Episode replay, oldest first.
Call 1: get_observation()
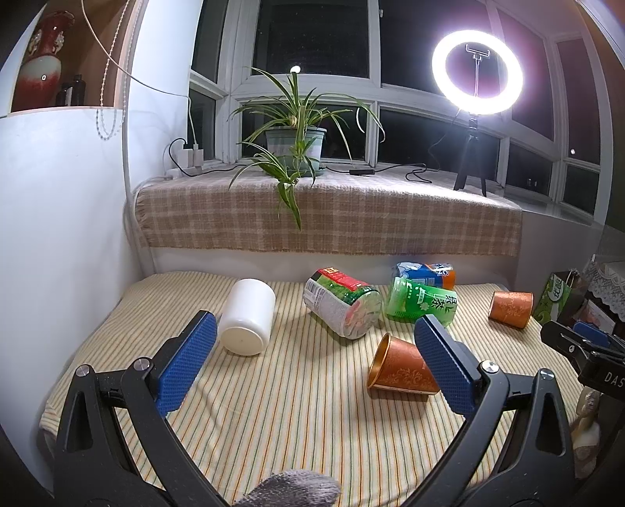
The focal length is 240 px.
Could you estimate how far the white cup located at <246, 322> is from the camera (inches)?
11.1

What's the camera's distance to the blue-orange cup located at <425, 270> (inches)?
16.6

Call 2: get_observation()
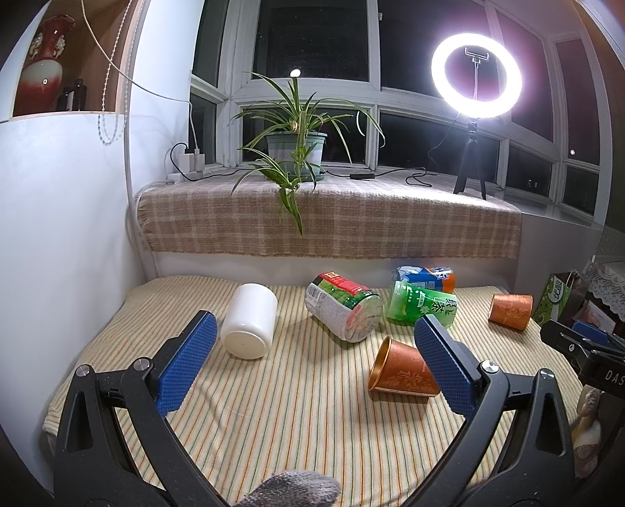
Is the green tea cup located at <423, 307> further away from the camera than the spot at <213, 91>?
nope

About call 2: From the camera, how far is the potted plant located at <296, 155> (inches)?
15.6

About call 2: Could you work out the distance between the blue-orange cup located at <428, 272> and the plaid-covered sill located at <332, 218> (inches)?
8.5

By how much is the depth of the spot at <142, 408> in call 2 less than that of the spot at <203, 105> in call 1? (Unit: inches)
32.0

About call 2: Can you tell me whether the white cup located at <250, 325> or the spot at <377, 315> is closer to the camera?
white cup located at <250, 325>

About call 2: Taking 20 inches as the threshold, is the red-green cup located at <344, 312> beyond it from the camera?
nope

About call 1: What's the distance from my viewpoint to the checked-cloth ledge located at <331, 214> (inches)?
17.7

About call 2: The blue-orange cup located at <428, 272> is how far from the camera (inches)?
16.9

